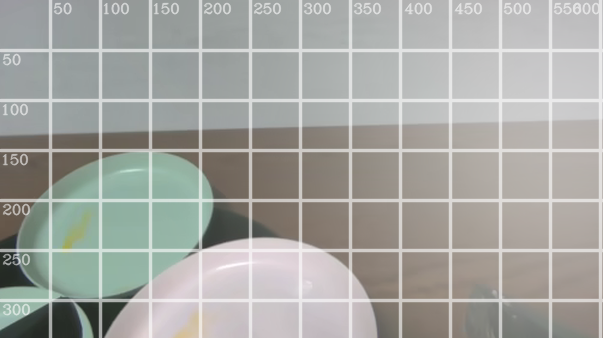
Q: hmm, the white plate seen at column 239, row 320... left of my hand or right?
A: left
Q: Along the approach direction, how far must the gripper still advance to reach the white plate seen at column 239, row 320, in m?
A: 0.141 m
